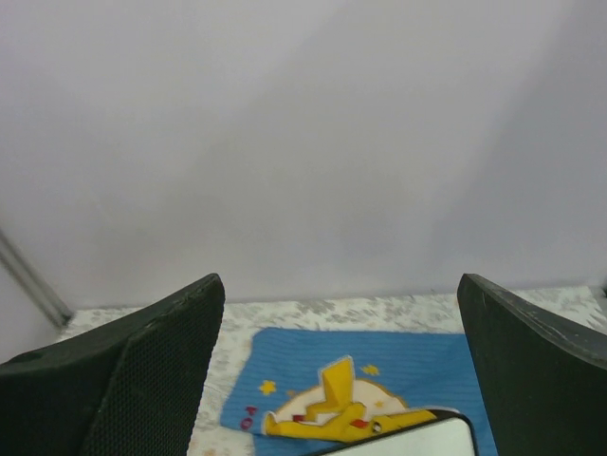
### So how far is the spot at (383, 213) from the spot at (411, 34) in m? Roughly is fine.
0.30 meters

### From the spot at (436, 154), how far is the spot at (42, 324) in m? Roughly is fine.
0.90 meters

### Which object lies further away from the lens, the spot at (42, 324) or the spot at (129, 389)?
the spot at (42, 324)

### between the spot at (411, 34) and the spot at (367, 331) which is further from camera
the spot at (367, 331)

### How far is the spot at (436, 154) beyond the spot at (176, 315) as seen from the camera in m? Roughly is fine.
0.53 meters

